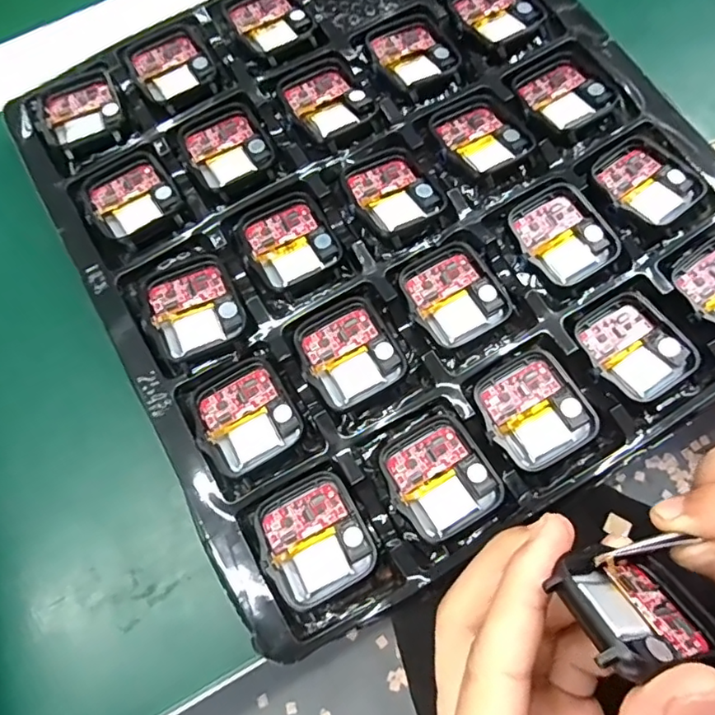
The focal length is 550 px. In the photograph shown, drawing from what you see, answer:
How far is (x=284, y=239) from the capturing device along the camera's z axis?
0.795ft

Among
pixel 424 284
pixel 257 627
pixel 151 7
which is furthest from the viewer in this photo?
pixel 151 7

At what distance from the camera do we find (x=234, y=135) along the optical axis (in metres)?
0.26

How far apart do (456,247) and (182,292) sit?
11.8 cm

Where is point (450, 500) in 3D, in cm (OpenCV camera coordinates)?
(3.6, 5.4, 20.7)

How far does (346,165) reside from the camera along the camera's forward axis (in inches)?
9.97

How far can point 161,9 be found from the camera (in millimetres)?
403

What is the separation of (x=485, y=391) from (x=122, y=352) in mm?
150

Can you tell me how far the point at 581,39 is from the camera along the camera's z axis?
258 millimetres

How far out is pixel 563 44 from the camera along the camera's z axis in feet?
0.86

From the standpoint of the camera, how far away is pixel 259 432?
22.1 centimetres

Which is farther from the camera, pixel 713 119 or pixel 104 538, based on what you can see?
pixel 713 119

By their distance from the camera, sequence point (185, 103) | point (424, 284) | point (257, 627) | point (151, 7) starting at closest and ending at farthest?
point (257, 627), point (424, 284), point (185, 103), point (151, 7)

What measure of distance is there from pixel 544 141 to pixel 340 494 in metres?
0.18

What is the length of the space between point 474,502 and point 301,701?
795mm

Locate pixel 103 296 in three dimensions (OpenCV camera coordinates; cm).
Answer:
(-10.8, -2.6, 23.9)

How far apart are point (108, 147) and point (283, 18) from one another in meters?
0.11

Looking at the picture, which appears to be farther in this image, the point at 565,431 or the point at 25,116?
the point at 25,116

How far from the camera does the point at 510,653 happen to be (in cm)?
15.3

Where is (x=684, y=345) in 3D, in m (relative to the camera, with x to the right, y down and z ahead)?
(0.131, -0.005, 0.215)

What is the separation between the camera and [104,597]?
0.23m

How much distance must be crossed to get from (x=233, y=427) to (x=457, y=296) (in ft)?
0.35

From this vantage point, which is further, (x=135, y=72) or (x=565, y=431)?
(x=135, y=72)
